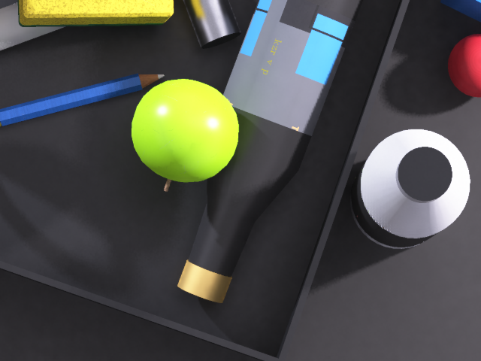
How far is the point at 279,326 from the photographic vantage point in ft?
3.93

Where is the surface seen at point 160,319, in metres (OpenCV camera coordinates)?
(-0.047, 0.082, 1.127)

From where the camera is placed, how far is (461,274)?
1205 mm

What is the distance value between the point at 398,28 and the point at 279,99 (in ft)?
0.27

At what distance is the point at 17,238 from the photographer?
120.3 centimetres

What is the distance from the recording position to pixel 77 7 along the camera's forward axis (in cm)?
115.5

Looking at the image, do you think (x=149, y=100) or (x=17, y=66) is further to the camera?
(x=17, y=66)

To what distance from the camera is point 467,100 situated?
121.6 cm

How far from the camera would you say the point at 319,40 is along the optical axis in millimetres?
1149

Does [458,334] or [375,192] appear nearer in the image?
[375,192]

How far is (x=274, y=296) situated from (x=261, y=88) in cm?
13.9

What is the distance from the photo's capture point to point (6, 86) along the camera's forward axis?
121.2 centimetres

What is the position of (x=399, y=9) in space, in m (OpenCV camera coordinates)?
(0.095, -0.103, 1.145)

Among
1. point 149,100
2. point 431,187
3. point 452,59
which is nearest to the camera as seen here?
point 431,187

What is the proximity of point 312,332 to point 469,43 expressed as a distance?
205 mm

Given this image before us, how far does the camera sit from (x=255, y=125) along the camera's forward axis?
1.15m

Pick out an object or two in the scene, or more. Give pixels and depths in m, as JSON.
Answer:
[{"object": "bottle", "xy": [270, 125], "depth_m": 1.149}]

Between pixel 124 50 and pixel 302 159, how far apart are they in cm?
13.8
